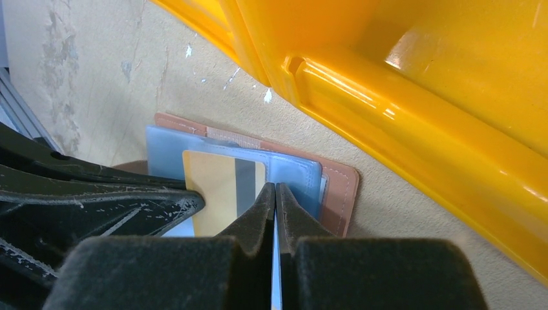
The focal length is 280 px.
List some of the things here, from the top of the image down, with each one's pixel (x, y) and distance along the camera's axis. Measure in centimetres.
- yellow plastic bin: [451, 96]; 10.2 cm
- blue wallet: [165, 147]; 19.3 cm
- brown leather wallet: [342, 180]; 13.6 cm

